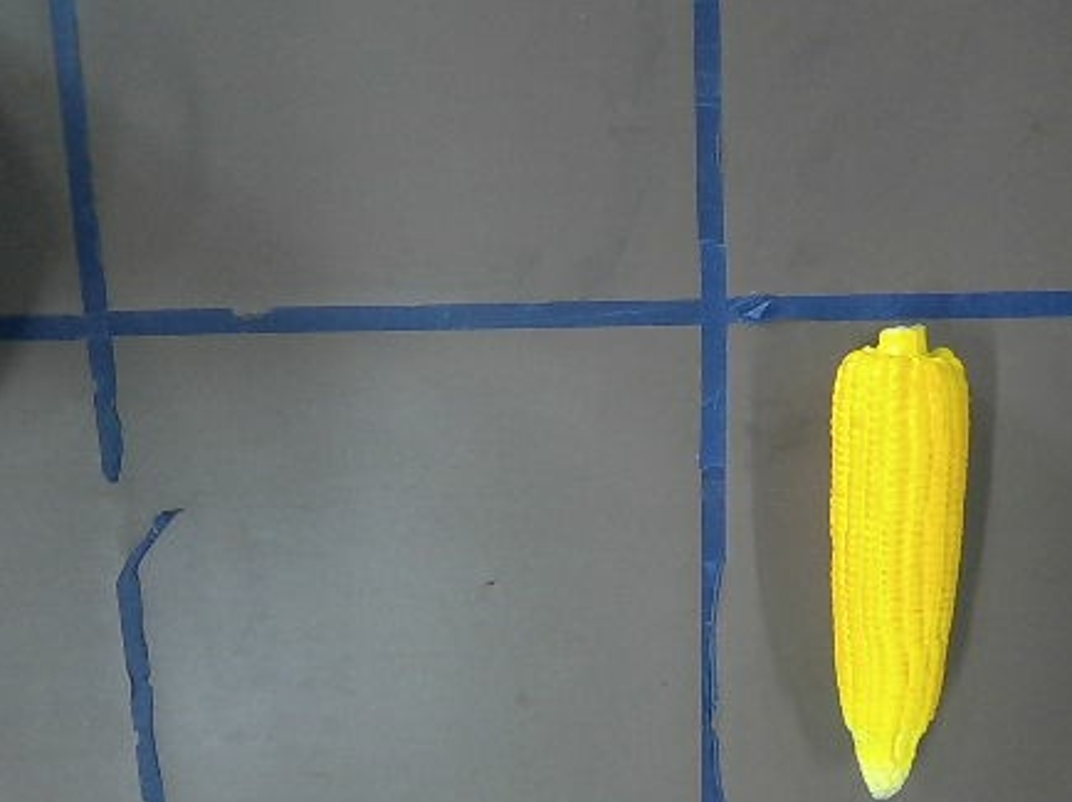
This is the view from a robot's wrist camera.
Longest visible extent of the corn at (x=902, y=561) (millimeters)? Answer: 185 millimeters
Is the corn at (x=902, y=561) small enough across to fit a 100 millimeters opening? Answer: yes
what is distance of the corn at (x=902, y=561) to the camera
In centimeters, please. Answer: 42.3 centimeters
